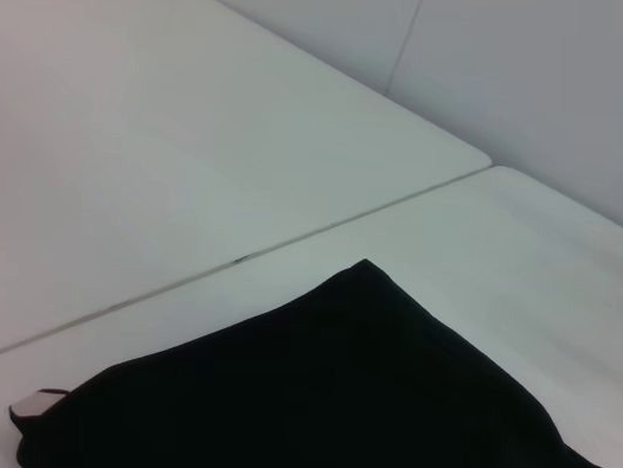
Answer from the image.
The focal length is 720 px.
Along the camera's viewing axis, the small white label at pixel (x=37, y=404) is 34.6 cm out.
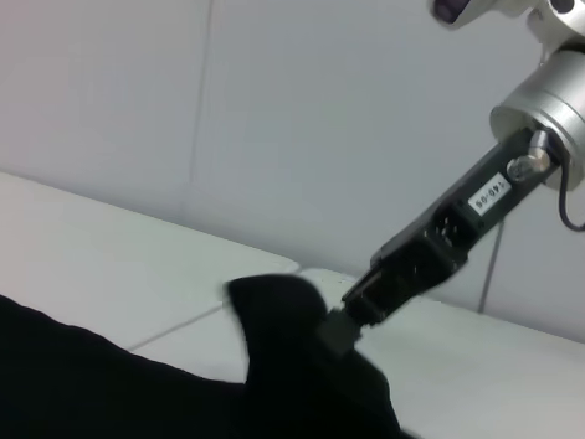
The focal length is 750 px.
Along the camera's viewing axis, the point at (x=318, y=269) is 88.9 cm out.
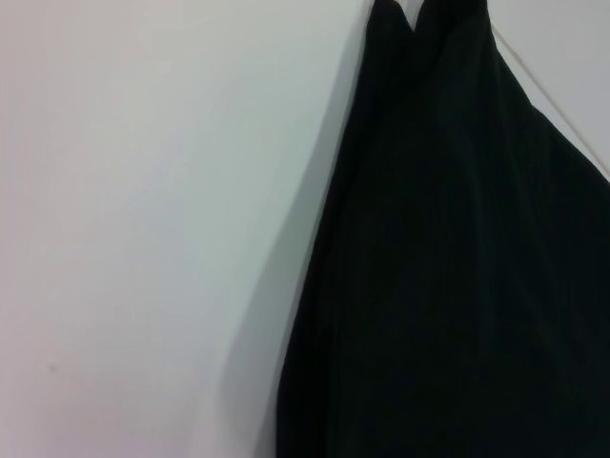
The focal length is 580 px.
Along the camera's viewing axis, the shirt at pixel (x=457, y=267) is 25.0 cm out.
